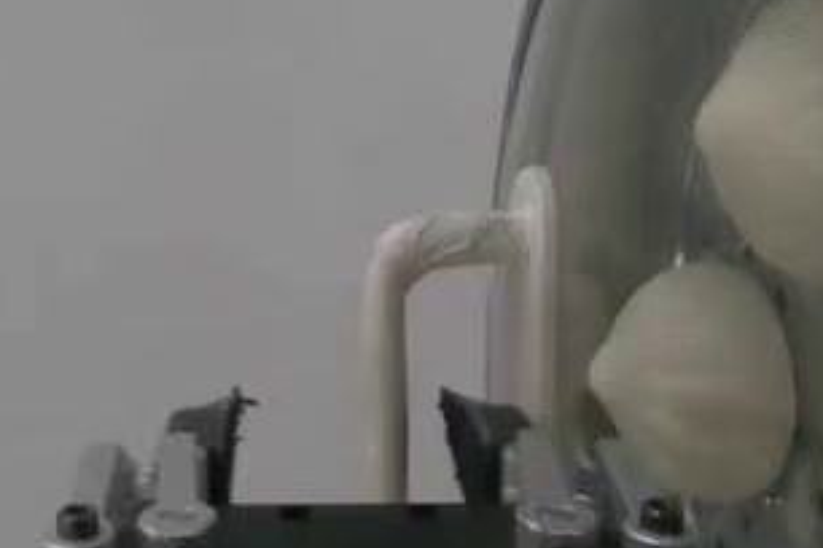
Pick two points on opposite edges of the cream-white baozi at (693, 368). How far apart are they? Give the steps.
Actual size ≈ 6.8 cm
Edges: (645, 283), (762, 488)
Size in pixels = sqrt((762 - 645)^2 + (488 - 283)^2) = 236 px
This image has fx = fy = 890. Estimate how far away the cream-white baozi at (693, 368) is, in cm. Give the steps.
Depth = focal length * actual size / size in pixels = 890 * 6.8 / 236 = 25.6 cm
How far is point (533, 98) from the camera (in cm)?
30.0
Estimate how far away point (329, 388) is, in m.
0.534
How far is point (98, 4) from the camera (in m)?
0.524
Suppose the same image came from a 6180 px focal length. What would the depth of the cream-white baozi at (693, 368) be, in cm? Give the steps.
Depth = focal length * actual size / size in pixels = 6180 * 6.8 / 236 = 178.1 cm
